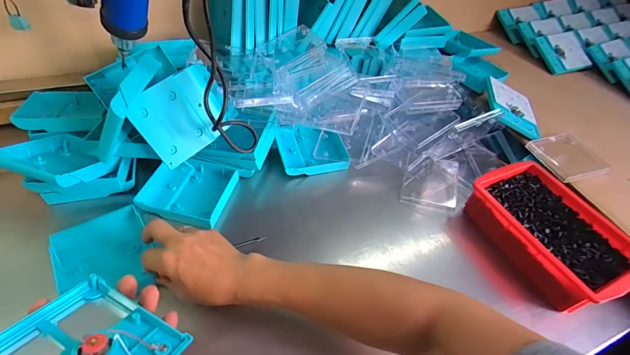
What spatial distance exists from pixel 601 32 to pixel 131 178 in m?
1.010

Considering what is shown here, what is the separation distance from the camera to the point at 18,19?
0.462 meters

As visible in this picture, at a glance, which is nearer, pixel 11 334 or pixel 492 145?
pixel 11 334

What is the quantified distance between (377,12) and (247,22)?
24.1cm

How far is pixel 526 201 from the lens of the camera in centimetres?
49.1

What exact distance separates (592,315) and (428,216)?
0.744 ft

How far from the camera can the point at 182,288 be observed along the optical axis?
0.331m

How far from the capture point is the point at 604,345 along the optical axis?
15.62 inches

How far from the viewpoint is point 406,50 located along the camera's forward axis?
63.0cm

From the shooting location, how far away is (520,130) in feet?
1.799

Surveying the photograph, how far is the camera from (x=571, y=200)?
48.4cm

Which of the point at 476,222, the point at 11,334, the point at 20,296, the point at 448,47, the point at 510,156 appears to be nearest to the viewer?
the point at 11,334

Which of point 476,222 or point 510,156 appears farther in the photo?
point 510,156

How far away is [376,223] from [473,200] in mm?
156

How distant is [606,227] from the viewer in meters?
0.456

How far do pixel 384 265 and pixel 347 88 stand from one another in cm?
28.2

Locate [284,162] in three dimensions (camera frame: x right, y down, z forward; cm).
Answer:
(-4.9, -2.3, 51.8)

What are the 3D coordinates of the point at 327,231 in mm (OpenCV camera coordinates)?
(18, 78, 469)

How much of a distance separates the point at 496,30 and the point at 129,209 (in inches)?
34.57

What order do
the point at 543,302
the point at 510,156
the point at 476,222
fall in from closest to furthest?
1. the point at 543,302
2. the point at 476,222
3. the point at 510,156

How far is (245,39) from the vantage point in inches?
21.18

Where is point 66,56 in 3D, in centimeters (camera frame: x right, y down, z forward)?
(-42.9, -20.8, 54.8)

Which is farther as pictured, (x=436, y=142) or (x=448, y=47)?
(x=448, y=47)
